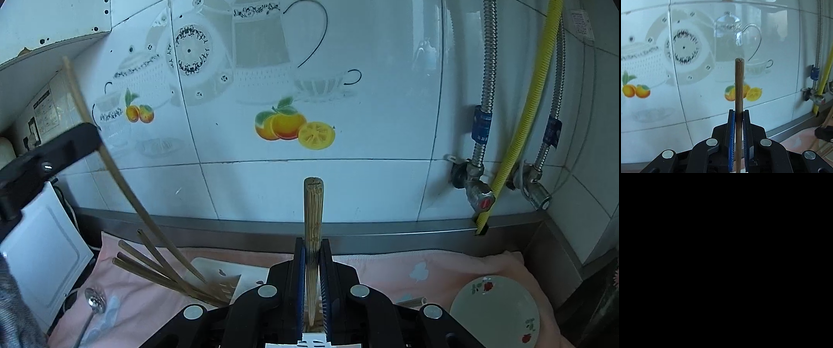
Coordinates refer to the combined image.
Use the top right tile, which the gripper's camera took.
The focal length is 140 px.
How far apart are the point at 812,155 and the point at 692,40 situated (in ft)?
0.861

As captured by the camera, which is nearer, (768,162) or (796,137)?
(768,162)

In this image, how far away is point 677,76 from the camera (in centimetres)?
27.5

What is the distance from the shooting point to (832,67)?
40.9 cm

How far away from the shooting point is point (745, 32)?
0.957 feet

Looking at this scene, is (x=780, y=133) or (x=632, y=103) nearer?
(x=632, y=103)

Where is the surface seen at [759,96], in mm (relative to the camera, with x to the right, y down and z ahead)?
(84, 27, 363)

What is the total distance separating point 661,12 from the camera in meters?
0.220

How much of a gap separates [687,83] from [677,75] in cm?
2.6

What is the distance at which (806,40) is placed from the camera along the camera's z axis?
35.9 centimetres

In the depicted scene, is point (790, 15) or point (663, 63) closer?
point (663, 63)

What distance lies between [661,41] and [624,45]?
79 mm

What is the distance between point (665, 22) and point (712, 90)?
17.3 cm

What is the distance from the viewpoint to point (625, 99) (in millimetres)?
247

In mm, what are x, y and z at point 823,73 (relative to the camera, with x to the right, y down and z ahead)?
(349, -43, 434)

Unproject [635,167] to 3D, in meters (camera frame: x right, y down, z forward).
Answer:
(-0.256, 0.226, 0.286)

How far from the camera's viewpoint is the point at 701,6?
243 mm

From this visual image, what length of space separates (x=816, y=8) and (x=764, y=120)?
0.390 m

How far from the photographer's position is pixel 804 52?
0.371 metres

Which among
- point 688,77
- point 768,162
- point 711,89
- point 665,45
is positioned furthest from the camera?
point 711,89

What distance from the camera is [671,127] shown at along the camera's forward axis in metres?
0.307

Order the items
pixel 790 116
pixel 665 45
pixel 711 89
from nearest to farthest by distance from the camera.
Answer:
pixel 665 45 < pixel 711 89 < pixel 790 116

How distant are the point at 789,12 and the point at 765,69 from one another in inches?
6.54
